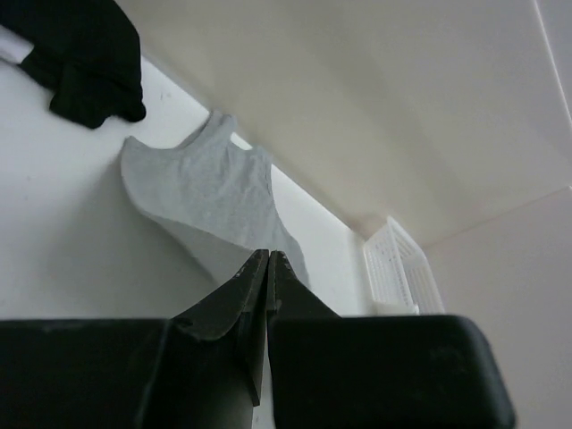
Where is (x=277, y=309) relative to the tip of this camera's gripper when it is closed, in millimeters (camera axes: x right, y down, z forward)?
(4, 5, -67)

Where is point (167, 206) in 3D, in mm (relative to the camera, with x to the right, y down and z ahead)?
(-151, -18, 469)

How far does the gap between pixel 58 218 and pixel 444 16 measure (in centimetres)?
64.1

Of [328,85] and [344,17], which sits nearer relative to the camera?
[344,17]

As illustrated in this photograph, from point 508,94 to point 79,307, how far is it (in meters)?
0.803

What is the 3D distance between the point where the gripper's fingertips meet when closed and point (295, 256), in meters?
0.534

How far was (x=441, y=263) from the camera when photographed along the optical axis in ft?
3.373

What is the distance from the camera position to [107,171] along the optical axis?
1.421ft

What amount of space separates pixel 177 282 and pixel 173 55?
0.420 meters

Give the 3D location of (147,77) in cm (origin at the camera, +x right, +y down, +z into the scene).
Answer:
(-21.8, -23.6, 57.5)

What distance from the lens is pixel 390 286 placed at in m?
0.832

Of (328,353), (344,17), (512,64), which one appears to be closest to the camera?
(328,353)

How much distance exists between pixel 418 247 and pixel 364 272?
25.0 centimetres

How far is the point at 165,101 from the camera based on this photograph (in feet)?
1.914

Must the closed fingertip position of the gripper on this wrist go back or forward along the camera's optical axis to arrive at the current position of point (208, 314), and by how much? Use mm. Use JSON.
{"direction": "back", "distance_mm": 70}

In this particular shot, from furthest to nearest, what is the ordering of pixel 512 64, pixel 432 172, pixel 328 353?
pixel 432 172
pixel 512 64
pixel 328 353

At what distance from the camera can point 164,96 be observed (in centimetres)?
58.6

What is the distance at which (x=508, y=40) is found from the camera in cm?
60.1

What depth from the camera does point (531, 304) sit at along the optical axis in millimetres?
819

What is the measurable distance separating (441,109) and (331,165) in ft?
0.846

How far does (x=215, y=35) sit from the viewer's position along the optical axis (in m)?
0.595

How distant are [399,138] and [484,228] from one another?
0.440 metres

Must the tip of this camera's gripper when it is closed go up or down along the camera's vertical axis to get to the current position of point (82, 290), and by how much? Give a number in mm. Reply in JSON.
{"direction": "down", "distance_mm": 55}

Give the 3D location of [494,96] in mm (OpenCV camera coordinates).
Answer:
(427, -243, 684)

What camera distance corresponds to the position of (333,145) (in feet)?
2.545

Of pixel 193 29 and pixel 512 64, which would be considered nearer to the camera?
pixel 193 29

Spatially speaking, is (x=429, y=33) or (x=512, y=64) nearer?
(x=429, y=33)
